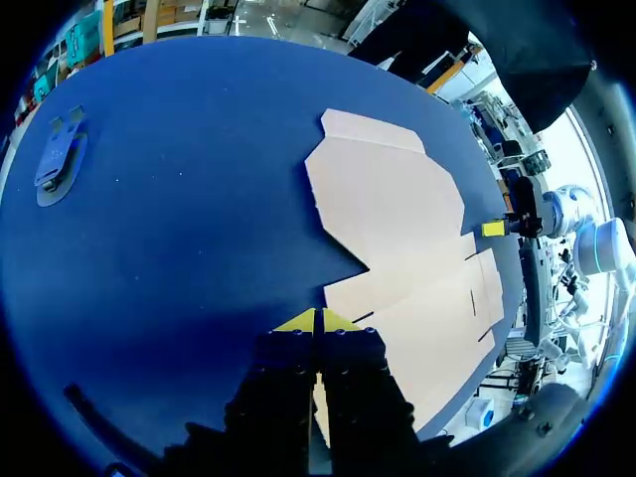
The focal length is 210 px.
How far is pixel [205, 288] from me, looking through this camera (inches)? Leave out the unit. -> 4.8
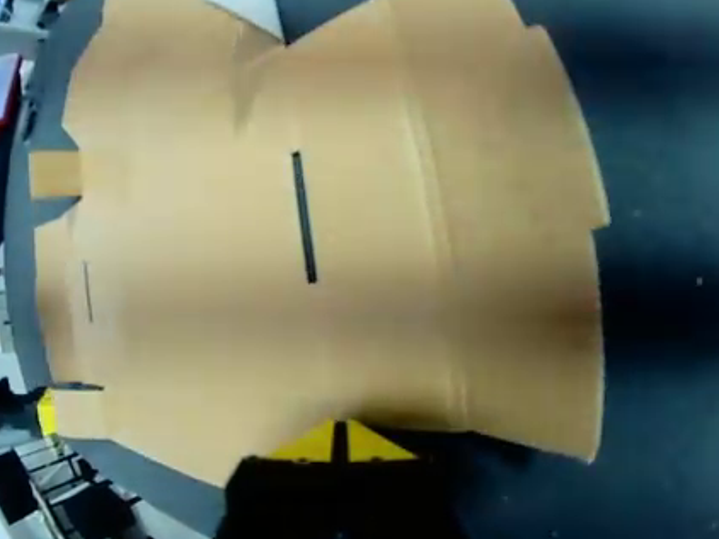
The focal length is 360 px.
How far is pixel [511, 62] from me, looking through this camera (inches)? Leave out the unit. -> 3.3
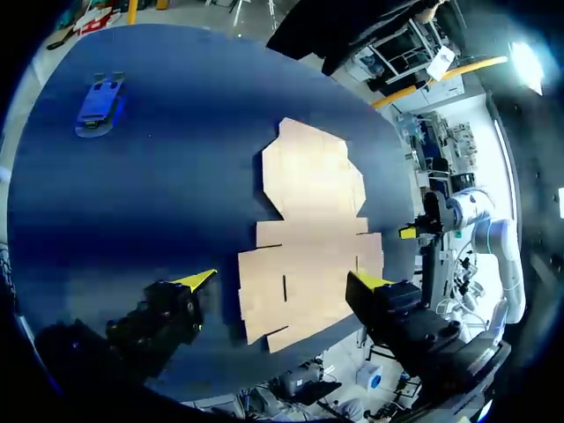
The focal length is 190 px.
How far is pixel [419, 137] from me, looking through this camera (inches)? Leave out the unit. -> 112.0
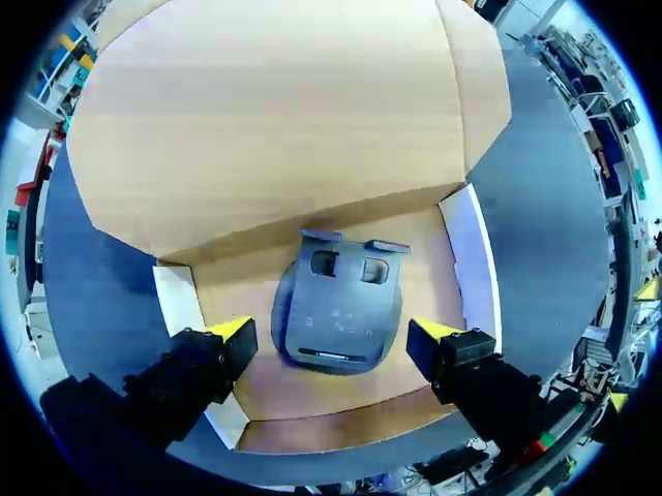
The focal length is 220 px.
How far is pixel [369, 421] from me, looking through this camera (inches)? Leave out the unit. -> 5.0
